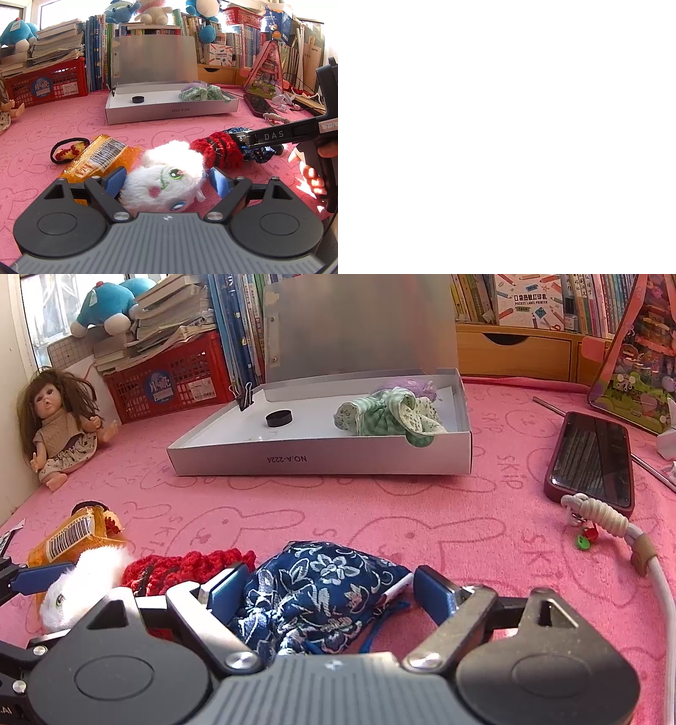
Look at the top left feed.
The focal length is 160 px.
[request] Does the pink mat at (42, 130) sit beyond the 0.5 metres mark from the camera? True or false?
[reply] false
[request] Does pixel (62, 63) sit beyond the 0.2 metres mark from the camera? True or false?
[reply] true
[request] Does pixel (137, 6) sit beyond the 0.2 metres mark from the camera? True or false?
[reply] true
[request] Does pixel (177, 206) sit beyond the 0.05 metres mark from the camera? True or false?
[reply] true
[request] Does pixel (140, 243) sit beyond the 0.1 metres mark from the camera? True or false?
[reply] false
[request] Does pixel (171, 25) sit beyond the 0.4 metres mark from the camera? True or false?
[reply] true
